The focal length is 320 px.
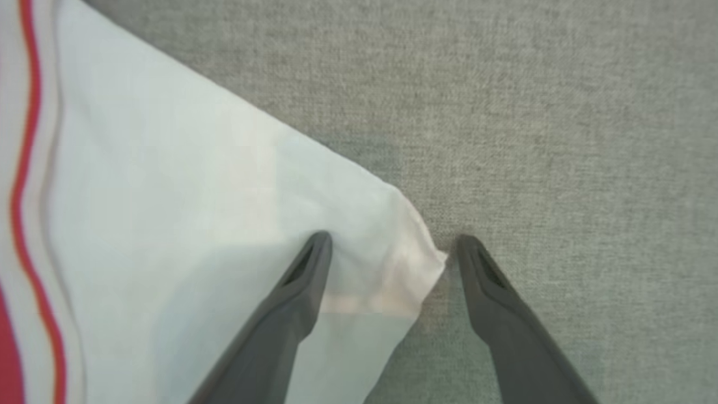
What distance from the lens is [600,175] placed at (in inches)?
3.79

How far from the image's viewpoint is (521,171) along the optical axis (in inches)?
3.74

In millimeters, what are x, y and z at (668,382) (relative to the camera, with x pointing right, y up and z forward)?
(119, -69, 107)

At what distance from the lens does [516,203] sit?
9.6cm

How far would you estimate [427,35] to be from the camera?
90 millimetres

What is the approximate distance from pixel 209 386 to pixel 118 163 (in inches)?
2.61

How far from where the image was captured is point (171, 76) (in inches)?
3.46

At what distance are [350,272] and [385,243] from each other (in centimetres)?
1.4

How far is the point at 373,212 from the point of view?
94 mm

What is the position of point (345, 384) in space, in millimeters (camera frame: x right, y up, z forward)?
(-4, -59, 101)

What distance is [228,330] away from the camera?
3.83 inches

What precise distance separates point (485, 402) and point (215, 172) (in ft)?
0.376

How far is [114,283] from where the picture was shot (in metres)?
0.094

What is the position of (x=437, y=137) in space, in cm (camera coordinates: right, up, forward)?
(2.3, 1.9, 9.3)

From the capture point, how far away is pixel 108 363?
0.097m

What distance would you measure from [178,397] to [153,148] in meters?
0.076

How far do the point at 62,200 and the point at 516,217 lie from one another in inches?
5.19

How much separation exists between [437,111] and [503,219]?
0.128 ft
